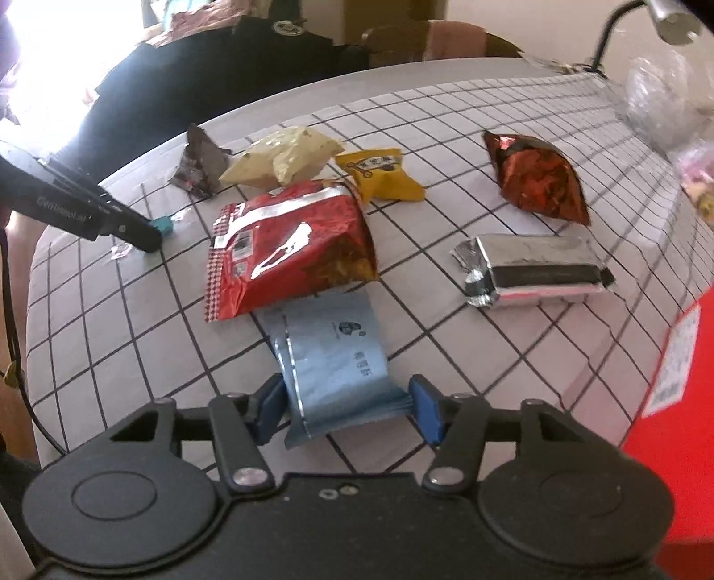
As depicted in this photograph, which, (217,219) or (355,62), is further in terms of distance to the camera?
(355,62)

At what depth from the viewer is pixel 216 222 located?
210 millimetres

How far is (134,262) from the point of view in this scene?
0.209m

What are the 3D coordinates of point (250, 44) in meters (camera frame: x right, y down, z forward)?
(-0.220, -0.565, 0.535)

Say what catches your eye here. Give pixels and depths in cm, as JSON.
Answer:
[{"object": "red snack bag", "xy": [290, 254], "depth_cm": 17.6}, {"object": "light blue packet", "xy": [330, 348], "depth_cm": 14.3}]

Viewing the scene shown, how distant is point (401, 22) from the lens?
0.561m

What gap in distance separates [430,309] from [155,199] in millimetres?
245

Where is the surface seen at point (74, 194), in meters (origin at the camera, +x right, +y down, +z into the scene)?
(-0.140, -0.056, 0.118)

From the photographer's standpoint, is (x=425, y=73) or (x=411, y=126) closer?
(x=411, y=126)

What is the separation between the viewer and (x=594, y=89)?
1.614ft

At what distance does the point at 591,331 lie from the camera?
0.605 ft

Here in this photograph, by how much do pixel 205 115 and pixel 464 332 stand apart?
66.4 centimetres

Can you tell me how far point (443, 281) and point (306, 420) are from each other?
125 millimetres

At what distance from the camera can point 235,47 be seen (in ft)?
1.737

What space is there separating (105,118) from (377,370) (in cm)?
77.7

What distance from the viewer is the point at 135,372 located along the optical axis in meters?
0.165

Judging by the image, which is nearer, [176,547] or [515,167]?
[176,547]

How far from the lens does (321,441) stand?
0.151m
